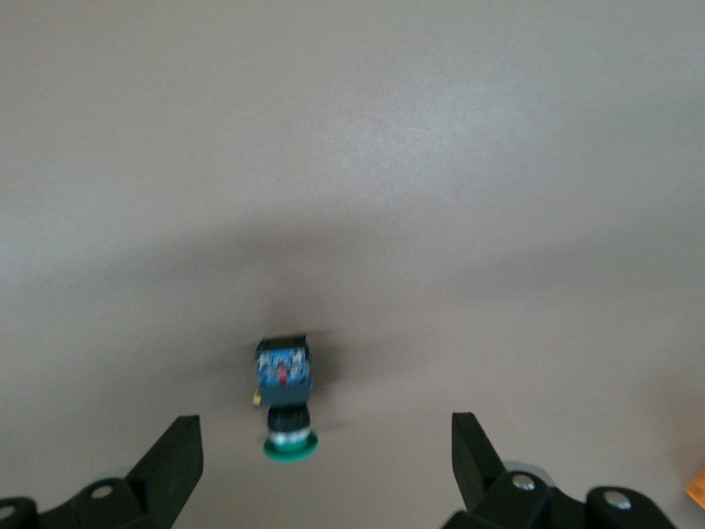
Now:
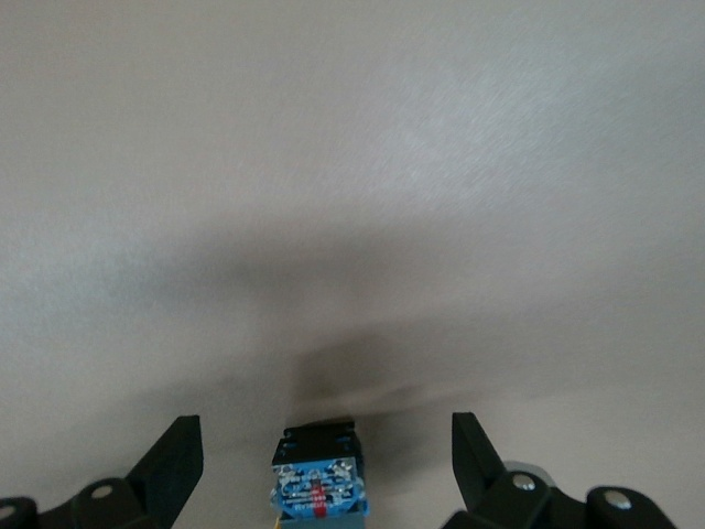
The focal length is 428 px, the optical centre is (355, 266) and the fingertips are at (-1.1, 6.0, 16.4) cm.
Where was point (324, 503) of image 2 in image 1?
[285, 377]
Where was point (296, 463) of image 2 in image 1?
[270, 350]
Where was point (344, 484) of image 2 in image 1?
[297, 366]
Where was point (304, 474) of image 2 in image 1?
[274, 358]
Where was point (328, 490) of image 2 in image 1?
[287, 369]
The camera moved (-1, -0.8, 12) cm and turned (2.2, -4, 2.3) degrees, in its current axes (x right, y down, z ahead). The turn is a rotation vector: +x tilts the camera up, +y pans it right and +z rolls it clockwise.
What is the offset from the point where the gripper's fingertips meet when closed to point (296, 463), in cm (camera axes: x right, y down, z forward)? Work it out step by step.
Match in image 1: (270, 350)
Lens distortion: small
Without the rotation = (270, 350) rotated by (-2.2, 4, -2.3) degrees = (304, 369)
Parallax in y = 369 - 463 = -94 px
Pixels from centre = 369 - 266 = 103 px
Depth = (focal length * move down - pixels from centre * move ahead) / parallax = (428 * (-0.8) - 103 * 12) / (-94) = (-342.4 - 1236) / (-94) = -1578.4 / (-94) = 16.8 cm
Right of the camera = (x - centre x) * depth / focal length = (296 - 355) * 16.8 / 428 = -2.3 cm
Down from the camera = (y - centre y) * depth / focal length = (463 - 266) * 16.8 / 428 = 7.7 cm
From the fingertips = (right, down, depth) - fingertips = (-2.3, 7.7, 16.8) - (-1.1, 6.0, 16.4) = (-1.2, 1.7, 0.4) cm
Would closing now pinch that exact spot? no
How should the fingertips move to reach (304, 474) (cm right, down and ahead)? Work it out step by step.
Match in image 1: (274, 358)
Lens distortion: small
Without the rotation = (274, 358) rotated by (-2.2, 4, -2.3) degrees = (308, 377)
Parallax in y = 377 - 474 = -97 px
Pixels from centre = 377 - 266 = 111 px
Depth = (focal length * move down - pixels from centre * move ahead) / parallax = (428 * (-0.8) - 111 * 12) / (-97) = (-342.4 - 1332) / (-97) = -1674.4 / (-97) = 17.3 cm
Right of the camera = (x - centre x) * depth / focal length = (304 - 355) * 17.3 / 428 = -2.1 cm
Down from the camera = (y - centre y) * depth / focal length = (474 - 266) * 17.3 / 428 = 8.4 cm
From the fingertips = (right, down, depth) - fingertips = (-2.1, 8.4, 17.3) - (-1.1, 6.0, 16.4) = (-1.0, 2.4, 0.9) cm
Would closing now pinch that exact spot? no
